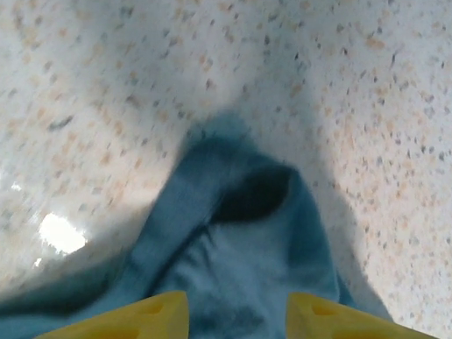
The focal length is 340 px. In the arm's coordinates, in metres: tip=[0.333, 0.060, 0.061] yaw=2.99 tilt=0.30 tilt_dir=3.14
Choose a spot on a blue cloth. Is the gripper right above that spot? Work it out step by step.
Blue cloth: pixel (233, 235)
Going straight down, the gripper lands at: (201, 222)
Gap right in the picture ≈ 0.012 m
Gap up in the picture ≈ -0.006 m
Picture right, in the arm's axes = (cos(yaw), sin(yaw)) = (cos(2.99), sin(2.99)) = (-0.989, 0.151)
Picture up, in the arm's axes = (-sin(yaw), cos(yaw)) = (-0.151, -0.989)
Move = gap right × picture right + gap up × picture up = 0.012 × (-0.989, 0.151) + (-0.006) × (-0.151, -0.989) = (-0.011, 0.008) m
Target = tip + move = (0.333, 0.060) + (-0.011, 0.008) = (0.322, 0.068) m
Length of the move = √((-0.011)² + 0.008²) = 0.014 m
Lined up (within 0.02 m)? 0.014 < 0.02, so yes
